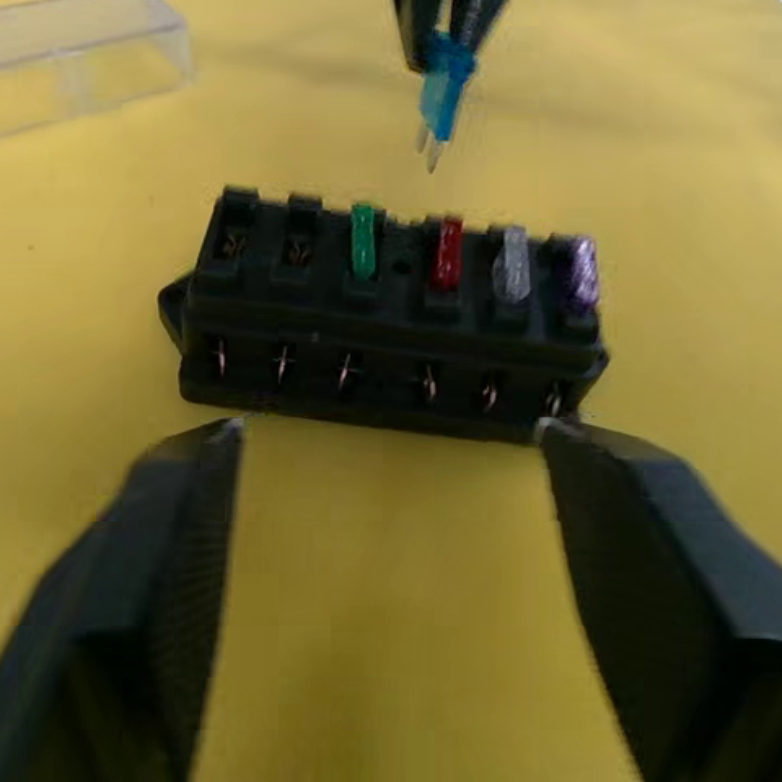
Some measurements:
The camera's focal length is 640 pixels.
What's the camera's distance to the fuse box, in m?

0.136 meters.

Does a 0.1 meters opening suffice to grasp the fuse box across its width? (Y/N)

Y.

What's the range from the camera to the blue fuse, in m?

0.111 meters.

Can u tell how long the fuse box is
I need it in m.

0.105 meters.

